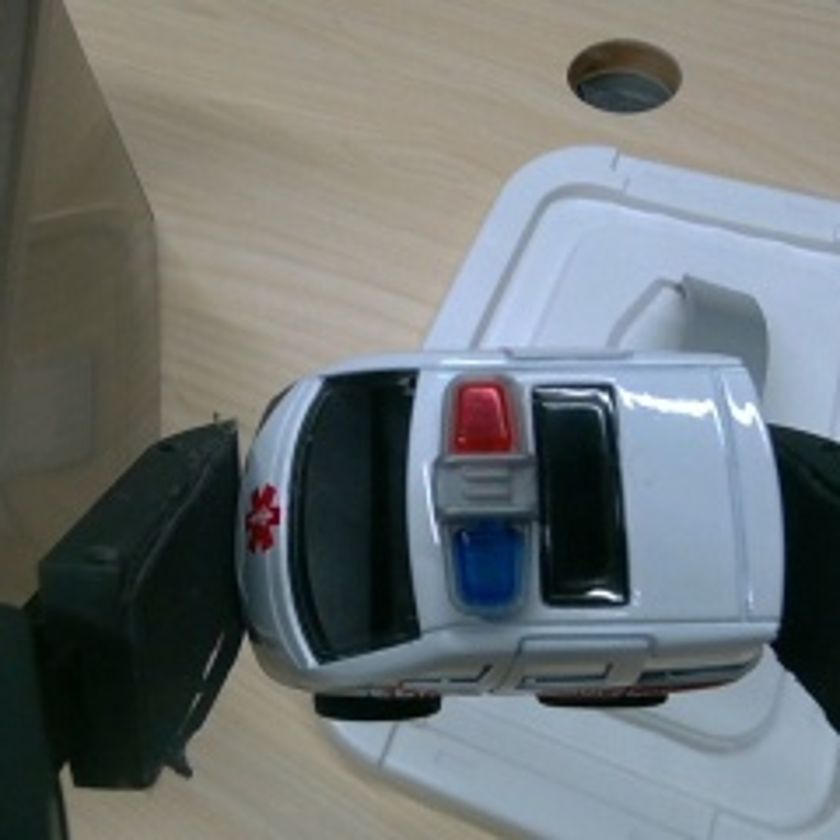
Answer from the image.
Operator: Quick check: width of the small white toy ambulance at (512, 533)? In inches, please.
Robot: 1.4 inches
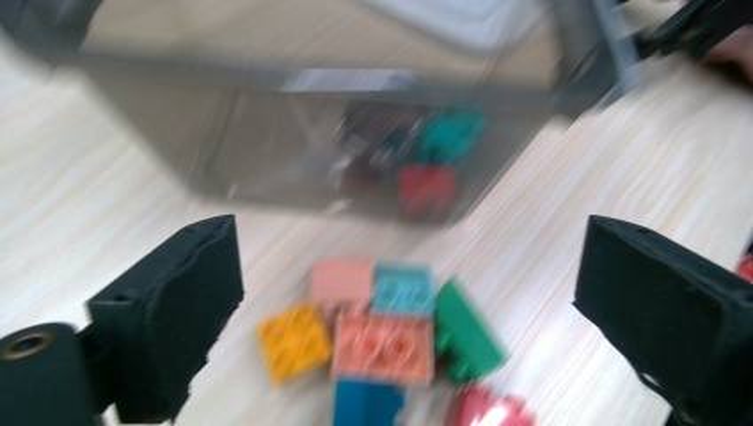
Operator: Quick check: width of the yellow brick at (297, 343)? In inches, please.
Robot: 1.2 inches
